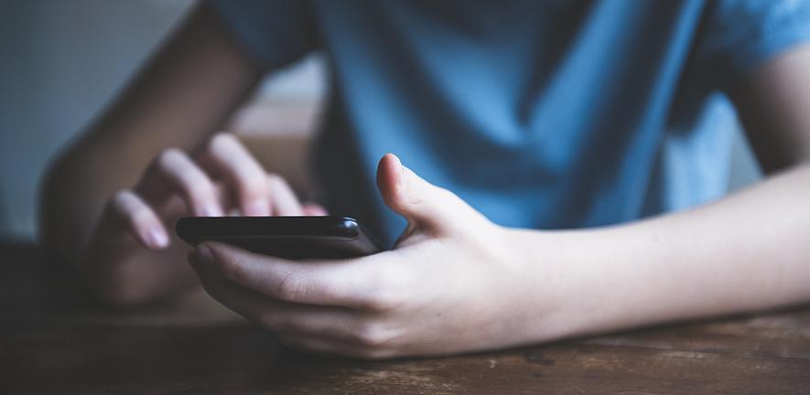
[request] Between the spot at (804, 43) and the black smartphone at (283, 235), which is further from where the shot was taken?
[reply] The spot at (804, 43), I'd say.
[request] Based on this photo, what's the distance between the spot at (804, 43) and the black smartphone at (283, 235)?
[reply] ~395 millimetres
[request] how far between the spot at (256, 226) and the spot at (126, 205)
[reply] Best guess: 201 millimetres.
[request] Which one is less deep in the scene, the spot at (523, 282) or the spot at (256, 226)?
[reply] The spot at (256, 226), it seems.
